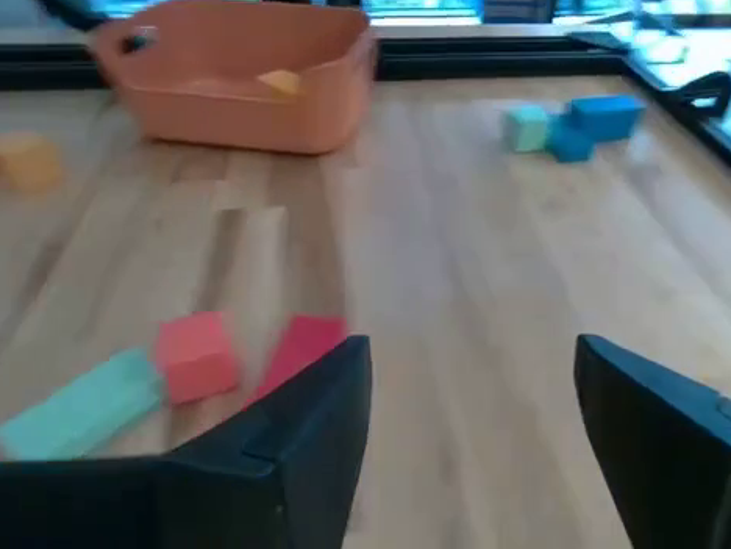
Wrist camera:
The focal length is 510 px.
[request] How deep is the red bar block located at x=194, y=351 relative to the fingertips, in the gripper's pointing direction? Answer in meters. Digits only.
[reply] 0.106
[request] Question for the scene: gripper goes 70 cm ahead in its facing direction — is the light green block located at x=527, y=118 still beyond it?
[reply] no
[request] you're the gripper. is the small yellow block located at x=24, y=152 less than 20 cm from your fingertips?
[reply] no
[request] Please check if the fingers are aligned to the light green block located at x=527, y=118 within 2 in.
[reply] no
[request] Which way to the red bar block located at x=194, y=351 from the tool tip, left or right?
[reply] left
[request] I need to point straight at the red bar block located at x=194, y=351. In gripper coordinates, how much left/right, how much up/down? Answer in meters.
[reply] 0.118 to the left, then 0.059 down
